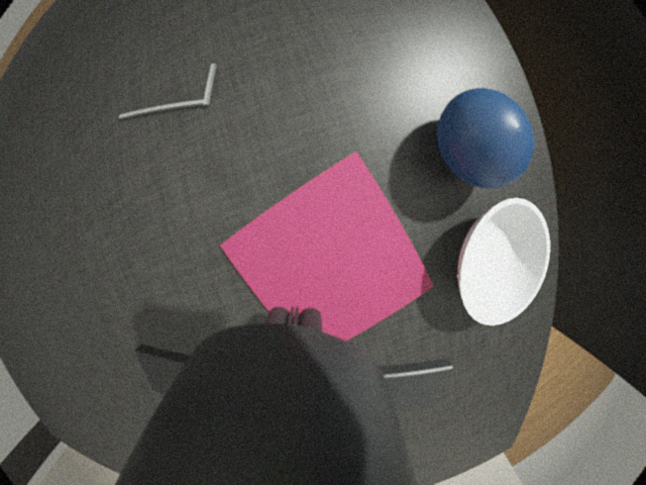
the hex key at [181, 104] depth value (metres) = 0.122
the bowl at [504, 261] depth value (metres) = 0.145
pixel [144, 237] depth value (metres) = 0.143
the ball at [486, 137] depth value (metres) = 0.085
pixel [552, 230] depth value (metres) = 0.145
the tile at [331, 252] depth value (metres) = 0.142
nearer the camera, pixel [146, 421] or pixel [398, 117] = pixel [398, 117]
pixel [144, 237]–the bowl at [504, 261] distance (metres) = 0.261
